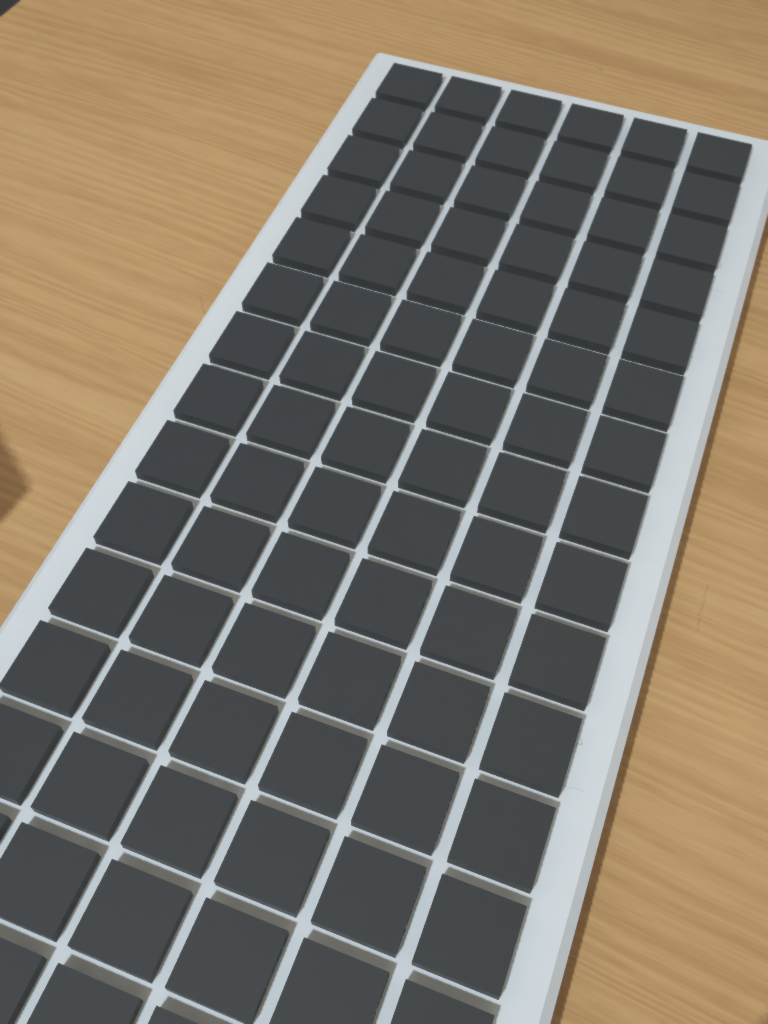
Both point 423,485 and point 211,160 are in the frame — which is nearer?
point 423,485

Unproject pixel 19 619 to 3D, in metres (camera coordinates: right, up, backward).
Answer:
(-0.077, -0.023, -0.224)

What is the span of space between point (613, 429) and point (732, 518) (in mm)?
37

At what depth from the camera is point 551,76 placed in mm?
354

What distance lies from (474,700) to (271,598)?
0.048 metres

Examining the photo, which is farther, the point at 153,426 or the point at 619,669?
the point at 153,426

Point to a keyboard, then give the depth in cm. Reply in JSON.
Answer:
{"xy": [376, 577], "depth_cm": 22.7}

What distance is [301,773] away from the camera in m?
0.203

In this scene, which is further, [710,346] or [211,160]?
[211,160]

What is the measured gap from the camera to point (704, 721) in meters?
0.227

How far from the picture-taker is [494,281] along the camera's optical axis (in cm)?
27.7

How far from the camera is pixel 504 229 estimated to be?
0.291 metres

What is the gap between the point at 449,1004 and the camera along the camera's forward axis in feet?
0.591

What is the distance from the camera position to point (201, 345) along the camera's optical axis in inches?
10.55

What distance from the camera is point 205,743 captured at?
0.206 metres

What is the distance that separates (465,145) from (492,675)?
0.167m

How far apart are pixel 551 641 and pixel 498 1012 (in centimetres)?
7.1

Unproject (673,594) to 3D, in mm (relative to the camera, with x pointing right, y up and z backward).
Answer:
(66, -19, -244)
